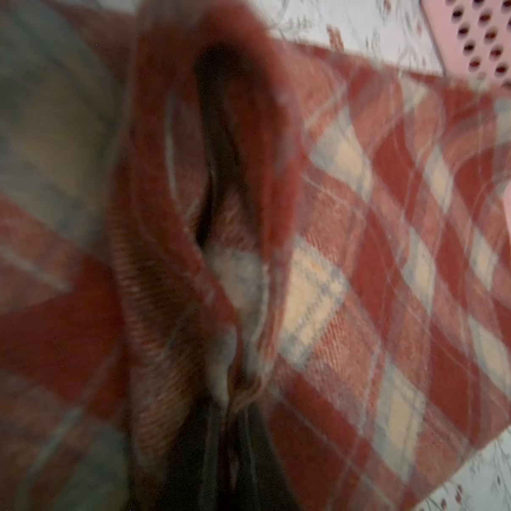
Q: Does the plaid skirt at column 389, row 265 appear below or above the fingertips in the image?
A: above
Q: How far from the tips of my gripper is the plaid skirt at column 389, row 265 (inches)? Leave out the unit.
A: 4.8
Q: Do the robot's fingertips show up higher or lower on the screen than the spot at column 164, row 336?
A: lower
